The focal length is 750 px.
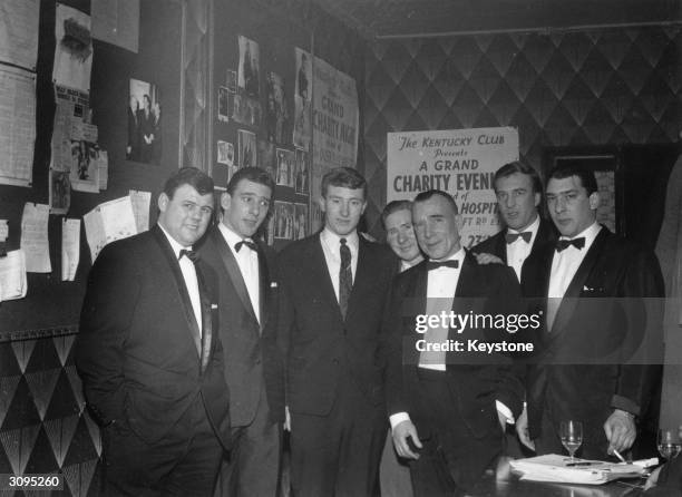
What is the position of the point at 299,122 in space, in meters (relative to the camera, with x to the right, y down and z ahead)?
(-0.24, -0.72, 4.26)

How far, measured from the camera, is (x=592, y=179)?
297cm

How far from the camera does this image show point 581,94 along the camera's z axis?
4801 mm

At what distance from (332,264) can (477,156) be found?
2.12m

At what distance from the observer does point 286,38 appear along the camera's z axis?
4137 mm

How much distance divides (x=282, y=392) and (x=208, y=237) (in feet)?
2.24

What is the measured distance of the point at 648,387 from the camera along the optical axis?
2.68 metres

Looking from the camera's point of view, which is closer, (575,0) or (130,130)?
(130,130)

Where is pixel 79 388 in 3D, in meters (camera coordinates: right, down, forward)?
(-0.92, 0.49, 2.62)

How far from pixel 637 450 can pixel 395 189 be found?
2.22 metres

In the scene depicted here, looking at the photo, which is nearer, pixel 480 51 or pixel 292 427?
pixel 292 427

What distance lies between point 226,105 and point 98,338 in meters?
1.48

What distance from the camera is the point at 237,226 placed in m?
2.98

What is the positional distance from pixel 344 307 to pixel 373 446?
1.90 ft

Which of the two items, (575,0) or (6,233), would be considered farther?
(575,0)

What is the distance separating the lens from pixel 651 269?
107 inches

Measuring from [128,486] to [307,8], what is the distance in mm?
2961

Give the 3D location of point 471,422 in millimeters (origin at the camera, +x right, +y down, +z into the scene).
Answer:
(481, 640, 2738)

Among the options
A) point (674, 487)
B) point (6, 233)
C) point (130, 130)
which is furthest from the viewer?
point (130, 130)

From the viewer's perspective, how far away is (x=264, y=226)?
3.88 metres

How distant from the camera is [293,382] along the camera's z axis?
301 centimetres

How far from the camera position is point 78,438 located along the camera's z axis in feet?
8.62

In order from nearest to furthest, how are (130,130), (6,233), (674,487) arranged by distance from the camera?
1. (674,487)
2. (6,233)
3. (130,130)
